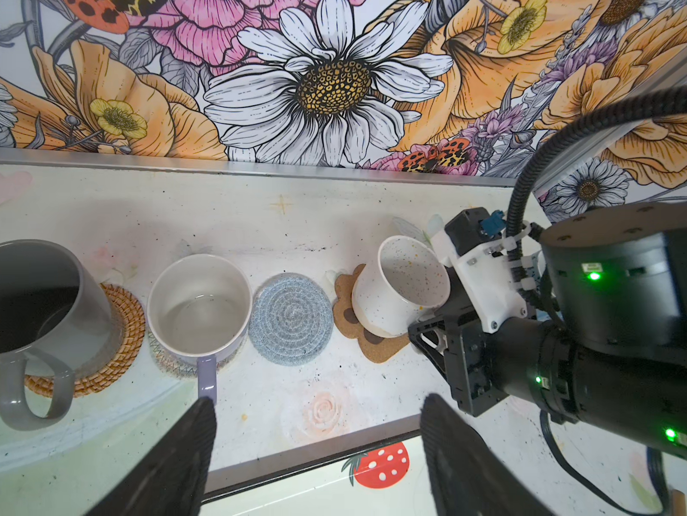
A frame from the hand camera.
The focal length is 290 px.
does the spot at pixel (299, 347) sit closer to the lens than the spot at pixel (591, 295) does
Answer in JSON.
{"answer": false}
Which is nearer to us in this shot, the spot at pixel (513, 380) or the spot at pixel (406, 397)? Answer in JSON.
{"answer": "spot at pixel (513, 380)"}
Which object, the spot at pixel (440, 42) or the spot at pixel (189, 342), has more distance to the camera? Answer in JSON.
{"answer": "spot at pixel (440, 42)"}
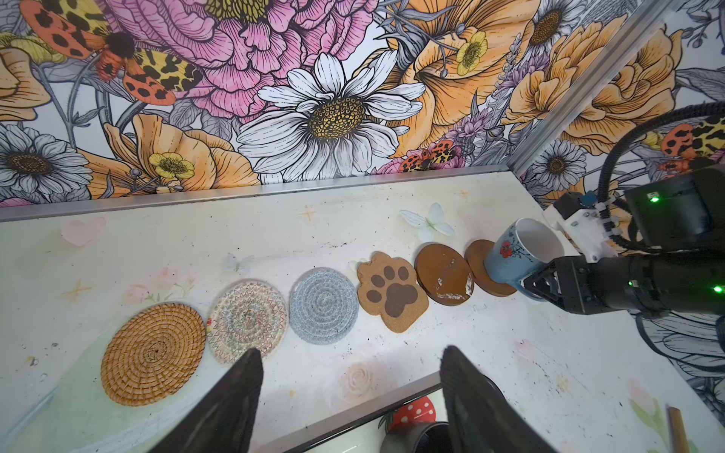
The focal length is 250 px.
Which is nearer to us in this shot, the spot at pixel (549, 323) or the spot at pixel (229, 308)? Answer in JSON.
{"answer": "spot at pixel (229, 308)"}
